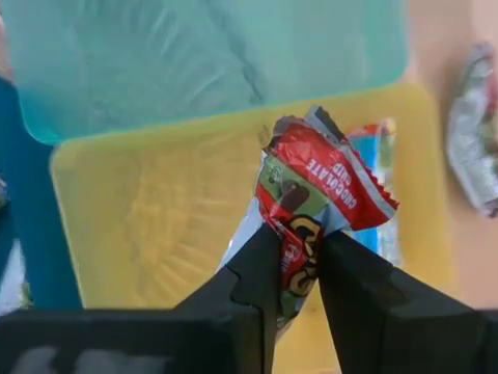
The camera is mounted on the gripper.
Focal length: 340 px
further back: the red-wrapped granola bar at pixel x=322, y=197 or the silver bar at pixel x=478, y=119: The silver bar
the red-wrapped granola bar at pixel x=322, y=197 to the silver bar at pixel x=478, y=119 dist: 22.3 centimetres
object width the silver bar at pixel x=478, y=119: 3.7 centimetres
longest side of the silver bar at pixel x=478, y=119: 11.0 centimetres
